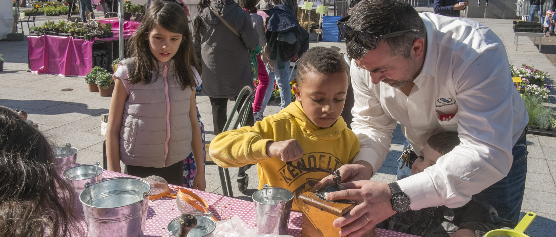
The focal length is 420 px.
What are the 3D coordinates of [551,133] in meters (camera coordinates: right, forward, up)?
(3.57, 5.50, -0.20)

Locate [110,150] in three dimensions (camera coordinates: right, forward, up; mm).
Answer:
(-1014, 2539, -192)

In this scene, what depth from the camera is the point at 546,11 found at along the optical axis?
18.4 m

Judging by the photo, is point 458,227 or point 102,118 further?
point 102,118

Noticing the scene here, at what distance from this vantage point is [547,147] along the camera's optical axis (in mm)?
5086

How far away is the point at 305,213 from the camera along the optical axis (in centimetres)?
144

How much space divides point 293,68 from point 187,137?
3900 mm

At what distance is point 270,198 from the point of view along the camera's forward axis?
146cm

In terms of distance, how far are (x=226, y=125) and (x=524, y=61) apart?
34.0 feet

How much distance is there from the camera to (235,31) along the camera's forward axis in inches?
169

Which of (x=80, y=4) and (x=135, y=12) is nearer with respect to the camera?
(x=135, y=12)

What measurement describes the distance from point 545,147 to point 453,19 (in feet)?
13.4

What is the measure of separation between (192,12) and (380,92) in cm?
826

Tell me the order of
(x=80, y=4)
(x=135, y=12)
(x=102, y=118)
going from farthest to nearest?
(x=80, y=4)
(x=135, y=12)
(x=102, y=118)

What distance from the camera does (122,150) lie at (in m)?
2.60

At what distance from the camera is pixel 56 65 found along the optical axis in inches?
347

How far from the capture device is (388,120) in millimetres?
2302

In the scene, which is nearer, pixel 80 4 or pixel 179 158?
pixel 179 158

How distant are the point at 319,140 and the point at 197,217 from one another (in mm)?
918

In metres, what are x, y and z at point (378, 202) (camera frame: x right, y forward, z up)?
(0.37, 1.53, -0.31)

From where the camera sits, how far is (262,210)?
137 centimetres

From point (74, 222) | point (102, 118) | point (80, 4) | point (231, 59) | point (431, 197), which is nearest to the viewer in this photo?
point (74, 222)

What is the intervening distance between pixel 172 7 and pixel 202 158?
1.00m
